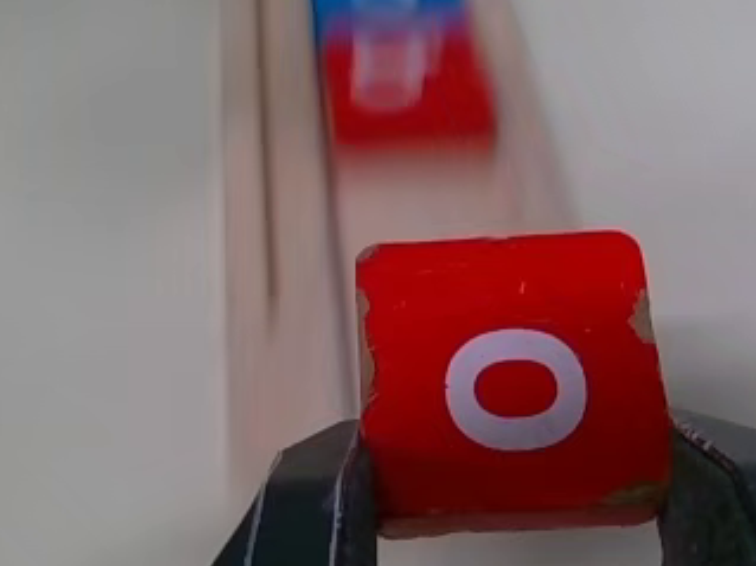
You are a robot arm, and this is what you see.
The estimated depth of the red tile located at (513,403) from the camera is 9.5cm.
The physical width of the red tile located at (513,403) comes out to 3.0cm.
